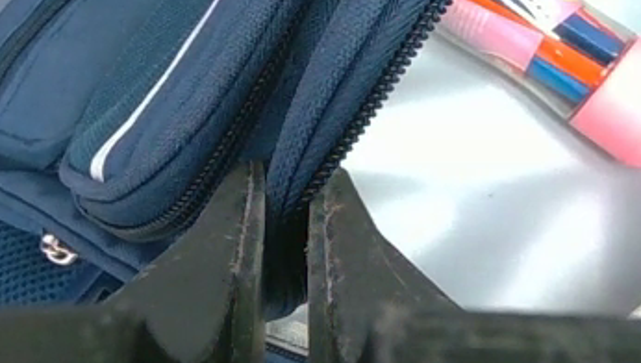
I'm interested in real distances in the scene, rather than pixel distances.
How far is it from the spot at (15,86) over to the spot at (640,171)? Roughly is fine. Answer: 24 centimetres
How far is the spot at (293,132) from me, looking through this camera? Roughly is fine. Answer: 13 centimetres
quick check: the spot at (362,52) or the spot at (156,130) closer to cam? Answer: the spot at (362,52)
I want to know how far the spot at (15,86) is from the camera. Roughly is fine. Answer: 29 centimetres
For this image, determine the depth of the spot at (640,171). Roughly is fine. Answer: 31 centimetres
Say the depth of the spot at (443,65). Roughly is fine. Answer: 32 centimetres
